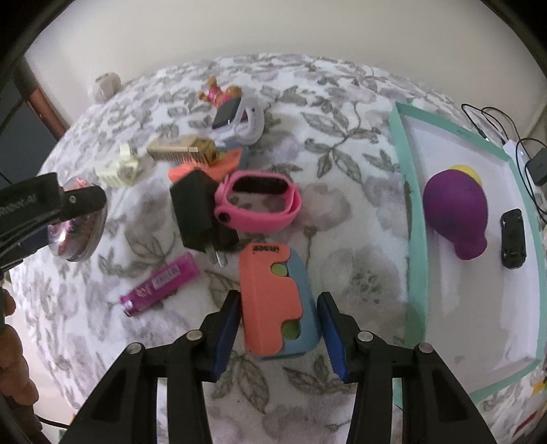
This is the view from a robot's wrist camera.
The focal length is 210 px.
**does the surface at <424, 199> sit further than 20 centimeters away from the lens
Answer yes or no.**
No.

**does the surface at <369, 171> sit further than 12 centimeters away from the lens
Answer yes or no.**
Yes.

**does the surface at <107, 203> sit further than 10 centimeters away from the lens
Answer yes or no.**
Yes.

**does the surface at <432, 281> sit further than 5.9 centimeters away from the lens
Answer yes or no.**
Yes.

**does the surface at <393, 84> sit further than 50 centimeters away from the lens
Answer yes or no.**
No.

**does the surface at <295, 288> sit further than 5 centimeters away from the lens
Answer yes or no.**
Yes.

